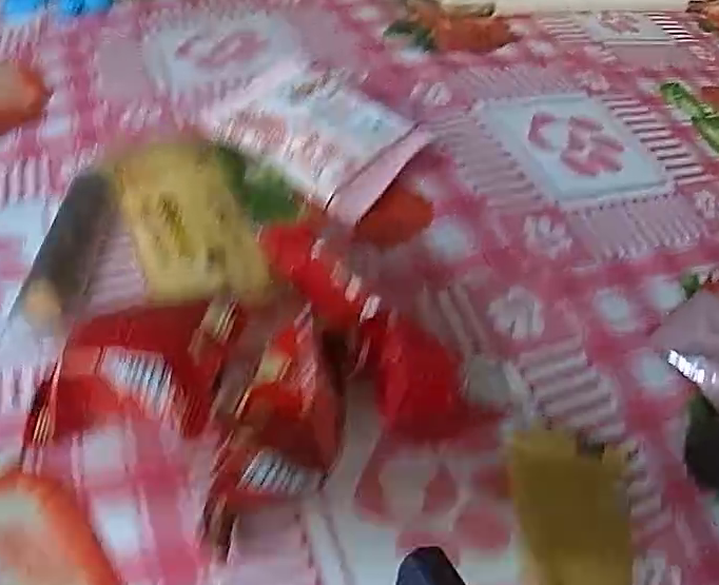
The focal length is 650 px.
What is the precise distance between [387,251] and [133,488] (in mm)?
114

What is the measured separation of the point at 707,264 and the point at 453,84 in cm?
13.8

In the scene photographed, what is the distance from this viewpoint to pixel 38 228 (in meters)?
0.219

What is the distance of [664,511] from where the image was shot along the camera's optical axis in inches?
6.60

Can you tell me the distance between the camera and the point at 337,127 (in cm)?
23.6

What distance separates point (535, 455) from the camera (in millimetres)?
164

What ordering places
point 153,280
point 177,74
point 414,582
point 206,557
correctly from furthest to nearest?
1. point 177,74
2. point 153,280
3. point 206,557
4. point 414,582

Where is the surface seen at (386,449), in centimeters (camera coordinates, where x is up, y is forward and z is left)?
(-4.2, 17.3, -0.8)

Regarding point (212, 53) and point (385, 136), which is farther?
point (212, 53)

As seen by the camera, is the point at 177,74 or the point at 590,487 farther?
the point at 177,74

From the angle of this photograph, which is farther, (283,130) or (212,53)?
(212,53)

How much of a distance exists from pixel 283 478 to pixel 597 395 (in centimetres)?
10.4

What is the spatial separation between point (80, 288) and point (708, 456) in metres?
0.201

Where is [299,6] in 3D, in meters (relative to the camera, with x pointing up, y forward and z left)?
(0.163, 0.344, 0.025)

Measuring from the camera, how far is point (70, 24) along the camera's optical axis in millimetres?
331

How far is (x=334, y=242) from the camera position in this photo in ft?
0.647

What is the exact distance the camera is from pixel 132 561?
14.5 centimetres

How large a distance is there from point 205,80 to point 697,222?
0.227 m

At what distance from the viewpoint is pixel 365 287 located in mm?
176

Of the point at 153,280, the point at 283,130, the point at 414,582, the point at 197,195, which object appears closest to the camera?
the point at 414,582

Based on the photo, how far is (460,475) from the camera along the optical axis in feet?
0.558

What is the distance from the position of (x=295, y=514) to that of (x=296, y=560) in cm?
1.2

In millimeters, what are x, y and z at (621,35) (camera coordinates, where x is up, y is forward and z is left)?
(163, 365, -172)
